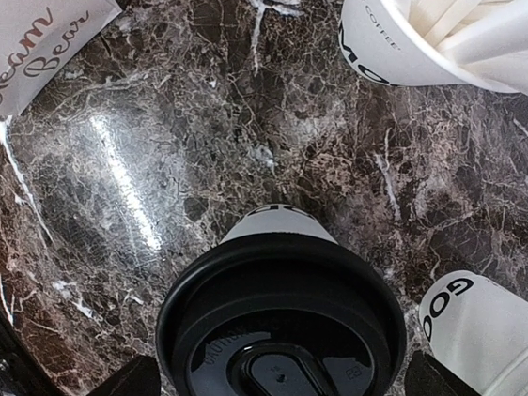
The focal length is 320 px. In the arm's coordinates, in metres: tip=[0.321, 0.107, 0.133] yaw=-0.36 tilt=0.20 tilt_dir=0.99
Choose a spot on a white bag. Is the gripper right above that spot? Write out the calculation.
White bag: pixel (42, 25)
Spot straight below the gripper: (282, 376)
Gap right in the image: about -0.122 m
Gap up in the image: about 0.141 m
Image right, in the arm's axes = (cos(yaw), sin(yaw)) = (cos(-0.36), sin(-0.36)) = (0.936, -0.352)
Image up, in the arm's axes = (-sin(yaw), cos(yaw)) = (0.352, 0.936)
Move = gap right * image right + gap up * image up = -0.122 * (0.936, -0.352) + 0.141 * (0.352, 0.936) = (-0.065, 0.175) m
Target = tip + move = (0.321, 0.107) + (-0.065, 0.175) = (0.256, 0.282) m
Length of the move = sqrt((-0.065)^2 + 0.175^2) = 0.187 m
Lined up (within 0.02 m)? 0.187 >= 0.02, so no
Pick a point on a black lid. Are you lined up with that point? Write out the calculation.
Black lid: pixel (281, 330)
Spot straight below the gripper: (282, 376)
Gap right in the image: about 0.000 m
Gap up in the image: about 0.019 m
Image right, in the arm's axes = (cos(yaw), sin(yaw)) = (cos(-0.36), sin(-0.36)) = (0.936, -0.352)
Image up, in the arm's axes = (-sin(yaw), cos(yaw)) = (0.352, 0.936)
Move = gap right * image right + gap up * image up = 0.000 * (0.936, -0.352) + 0.019 * (0.352, 0.936) = (0.007, 0.018) m
Target = tip + move = (0.321, 0.107) + (0.007, 0.018) = (0.328, 0.125) m
Length of the move = sqrt(0.007^2 + 0.018^2) = 0.019 m
Lined up (within 0.02 m)? 0.019 < 0.02, so yes
